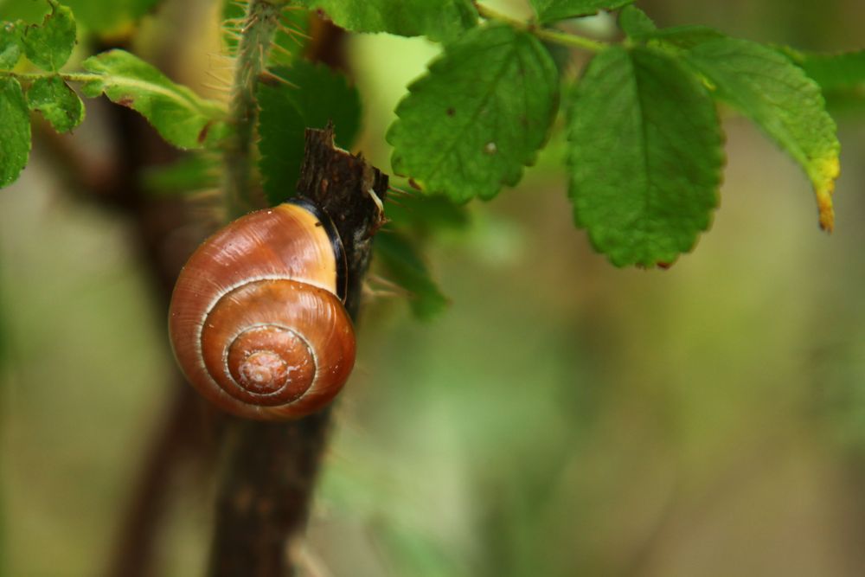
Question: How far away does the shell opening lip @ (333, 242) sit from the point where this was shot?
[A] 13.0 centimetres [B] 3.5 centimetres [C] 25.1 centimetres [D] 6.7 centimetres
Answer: [A] 13.0 centimetres

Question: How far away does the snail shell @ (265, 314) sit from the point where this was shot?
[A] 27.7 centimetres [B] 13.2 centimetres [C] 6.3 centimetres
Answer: [B] 13.2 centimetres

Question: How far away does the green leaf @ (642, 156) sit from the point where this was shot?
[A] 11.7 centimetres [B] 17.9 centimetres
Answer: [A] 11.7 centimetres

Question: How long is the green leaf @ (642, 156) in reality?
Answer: 2.0 centimetres

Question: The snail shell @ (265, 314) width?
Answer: 1.8 centimetres

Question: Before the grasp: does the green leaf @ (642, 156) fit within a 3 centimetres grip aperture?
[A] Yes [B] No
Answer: [A] Yes

